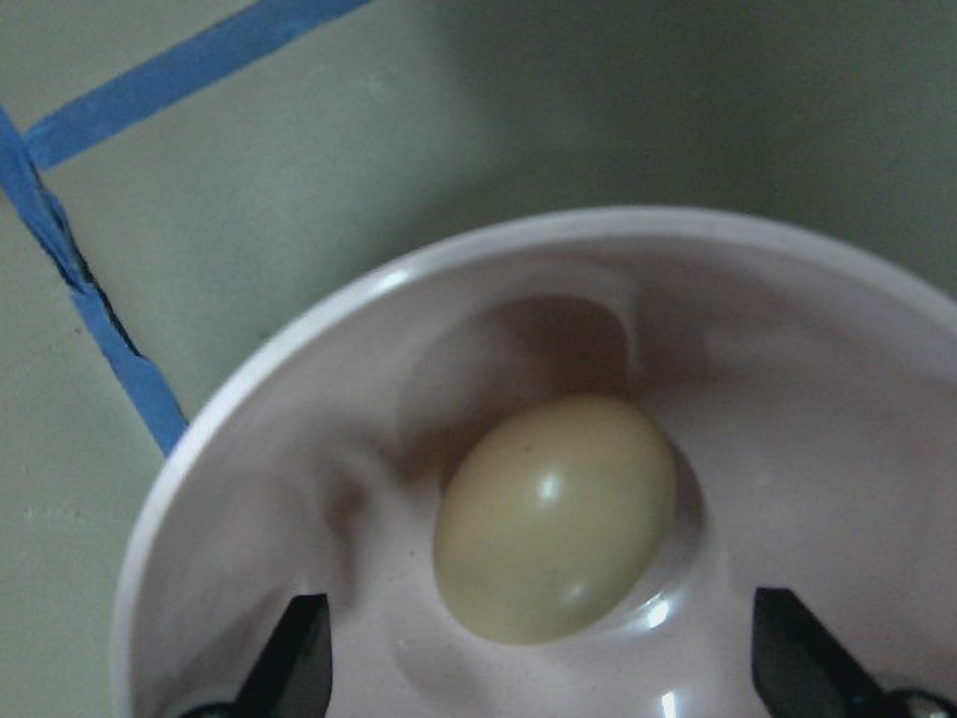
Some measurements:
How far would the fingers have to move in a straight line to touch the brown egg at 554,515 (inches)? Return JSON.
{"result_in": 1.6}
